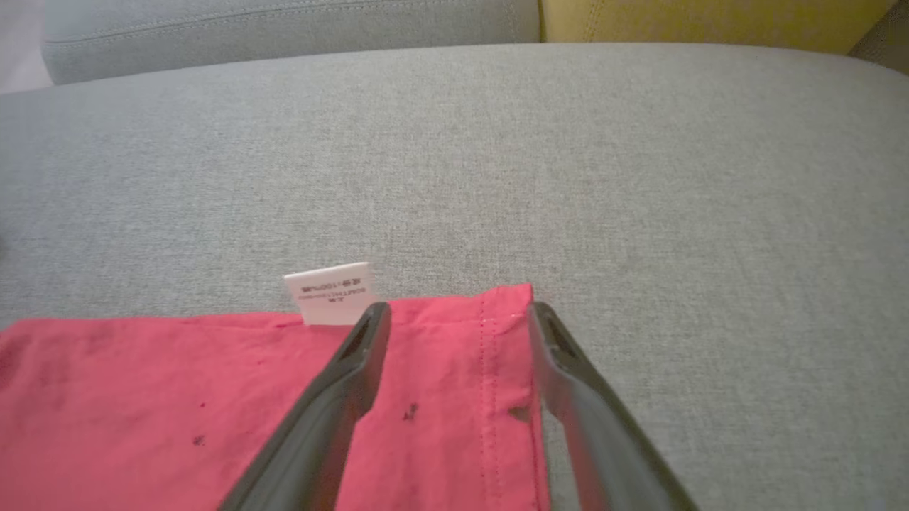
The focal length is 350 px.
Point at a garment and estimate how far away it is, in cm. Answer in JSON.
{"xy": [146, 399], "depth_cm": 12.6}
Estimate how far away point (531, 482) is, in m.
0.114
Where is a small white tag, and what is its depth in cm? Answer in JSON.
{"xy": [332, 295], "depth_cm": 12.5}
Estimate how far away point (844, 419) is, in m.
0.124
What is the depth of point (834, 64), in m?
0.232
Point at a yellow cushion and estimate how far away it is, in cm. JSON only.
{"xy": [822, 25], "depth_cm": 29.2}
